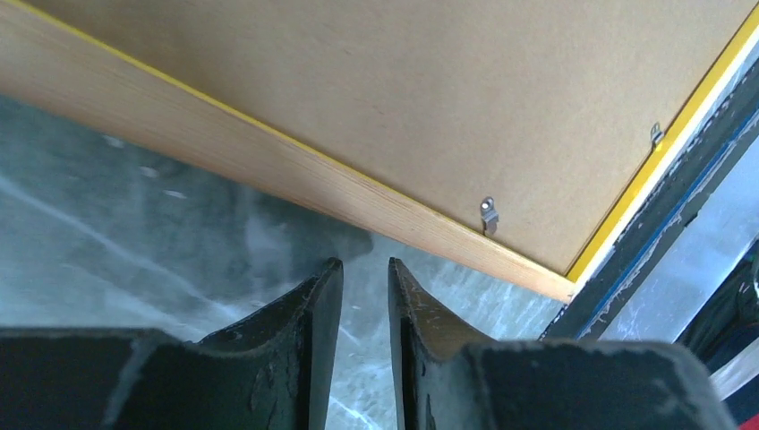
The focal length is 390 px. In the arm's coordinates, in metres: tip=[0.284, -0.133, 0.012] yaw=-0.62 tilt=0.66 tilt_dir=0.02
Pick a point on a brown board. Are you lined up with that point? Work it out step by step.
Brown board: at (478, 98)
Spot straight below the gripper: (354, 253)
Offset right in the image ≈ 0.048 m
Offset up in the image ≈ 0.057 m
Image right, in the arm's axes = (cos(yaw), sin(yaw)) = (cos(-0.62), sin(-0.62)) = (0.814, -0.581)
Image up, in the arm's axes = (-sin(yaw), cos(yaw)) = (0.581, 0.814)
Move = offset right × image right + offset up × image up = 0.048 × (0.814, -0.581) + 0.057 × (0.581, 0.814) = (0.072, 0.019) m
Target = tip + move = (0.284, -0.133) + (0.072, 0.019) = (0.356, -0.114) m
Distance to move = √(0.072² + 0.019²) = 0.074 m
Lined up (within 0.02 m)? 0.074 ≥ 0.02, so no
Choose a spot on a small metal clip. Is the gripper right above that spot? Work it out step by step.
Small metal clip: at (489, 212)
Spot straight below the gripper: (354, 253)
Offset right in the image ≈ 0.065 m
Offset up in the image ≈ 0.004 m
Image right, in the arm's axes = (cos(yaw), sin(yaw)) = (cos(-0.62), sin(-0.62)) = (0.814, -0.581)
Image up, in the arm's axes = (-sin(yaw), cos(yaw)) = (0.581, 0.814)
Move = offset right × image right + offset up × image up = 0.065 × (0.814, -0.581) + 0.004 × (0.581, 0.814) = (0.055, -0.035) m
Target = tip + move = (0.284, -0.133) + (0.055, -0.035) = (0.339, -0.168) m
Distance to move = √(0.055² + (-0.035)²) = 0.065 m
Lined up (within 0.02 m)? 0.065 ≥ 0.02, so no
